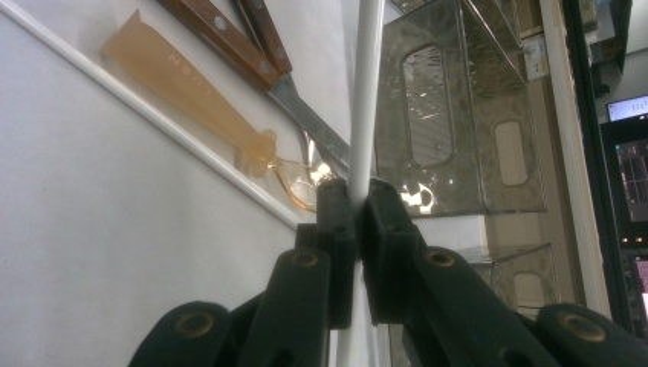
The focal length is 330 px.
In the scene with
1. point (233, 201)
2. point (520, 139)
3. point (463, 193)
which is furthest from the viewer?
point (520, 139)

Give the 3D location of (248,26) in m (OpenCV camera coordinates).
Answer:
(-0.040, -0.083, 0.174)

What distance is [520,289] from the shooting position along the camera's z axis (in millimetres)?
403

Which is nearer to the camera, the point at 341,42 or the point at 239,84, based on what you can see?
the point at 239,84

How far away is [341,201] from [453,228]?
304 mm

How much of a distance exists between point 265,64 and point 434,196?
134 millimetres

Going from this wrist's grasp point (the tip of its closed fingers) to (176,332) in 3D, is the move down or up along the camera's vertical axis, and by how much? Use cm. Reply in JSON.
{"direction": "down", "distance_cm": 1.7}

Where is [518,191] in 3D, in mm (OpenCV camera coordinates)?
(243, 10, 412)

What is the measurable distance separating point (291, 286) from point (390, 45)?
230mm

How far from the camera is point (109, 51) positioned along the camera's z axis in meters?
0.112

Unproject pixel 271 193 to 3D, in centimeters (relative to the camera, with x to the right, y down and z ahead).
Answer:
(-2.7, 0.5, 17.2)

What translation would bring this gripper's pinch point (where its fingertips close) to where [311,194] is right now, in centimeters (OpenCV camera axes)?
(-1.6, 0.0, 8.1)

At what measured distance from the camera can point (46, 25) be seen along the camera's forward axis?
0.358 feet

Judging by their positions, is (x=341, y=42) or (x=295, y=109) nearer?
(x=295, y=109)

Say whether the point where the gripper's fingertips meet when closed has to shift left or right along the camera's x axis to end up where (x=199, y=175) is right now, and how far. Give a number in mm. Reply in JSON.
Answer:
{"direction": "left", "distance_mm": 63}

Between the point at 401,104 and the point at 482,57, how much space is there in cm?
14.1

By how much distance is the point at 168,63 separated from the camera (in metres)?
0.121

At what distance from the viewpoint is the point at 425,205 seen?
225mm

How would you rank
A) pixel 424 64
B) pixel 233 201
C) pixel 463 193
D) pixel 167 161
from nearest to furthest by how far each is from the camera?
pixel 167 161 → pixel 233 201 → pixel 463 193 → pixel 424 64

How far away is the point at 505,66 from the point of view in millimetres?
343

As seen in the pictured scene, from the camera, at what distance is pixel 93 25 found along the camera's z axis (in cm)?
11.9

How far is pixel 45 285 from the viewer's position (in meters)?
0.100

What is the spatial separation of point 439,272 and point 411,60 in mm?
203

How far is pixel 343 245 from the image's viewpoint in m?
0.075

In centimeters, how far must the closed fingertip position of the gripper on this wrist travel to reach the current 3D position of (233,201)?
6.6

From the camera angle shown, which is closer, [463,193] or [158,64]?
[158,64]

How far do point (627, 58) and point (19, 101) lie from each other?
2.566 metres
